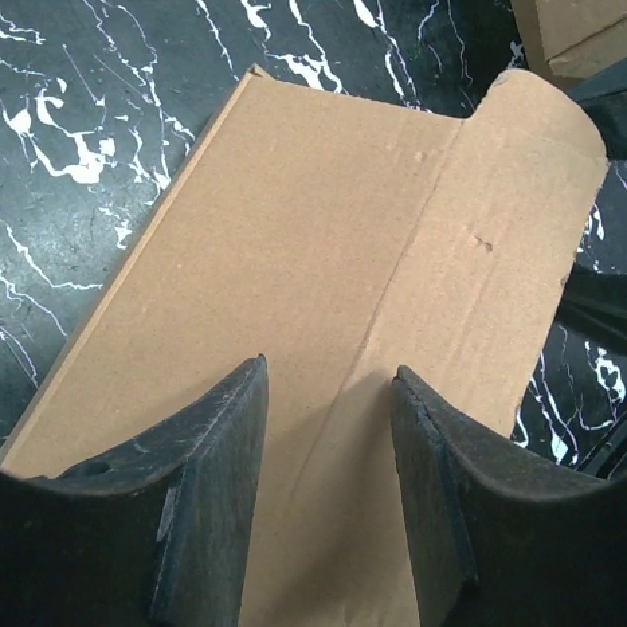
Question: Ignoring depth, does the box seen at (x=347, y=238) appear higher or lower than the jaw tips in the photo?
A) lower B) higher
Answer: B)

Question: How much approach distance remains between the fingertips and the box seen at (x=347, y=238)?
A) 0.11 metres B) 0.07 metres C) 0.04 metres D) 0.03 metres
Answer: C)

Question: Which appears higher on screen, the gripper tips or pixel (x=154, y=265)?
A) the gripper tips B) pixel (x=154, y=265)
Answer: B)

